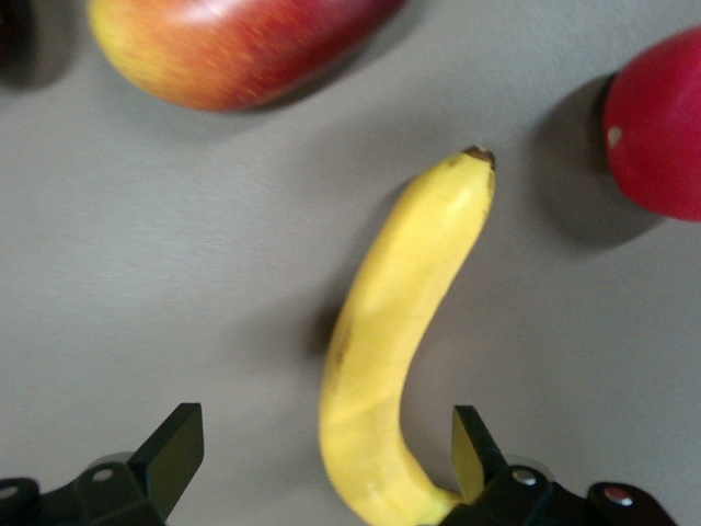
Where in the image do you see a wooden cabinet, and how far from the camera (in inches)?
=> I can't answer that: there isn't a wooden cabinet in the photo.
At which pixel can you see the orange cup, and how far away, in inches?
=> I don't see any orange cup in this image.
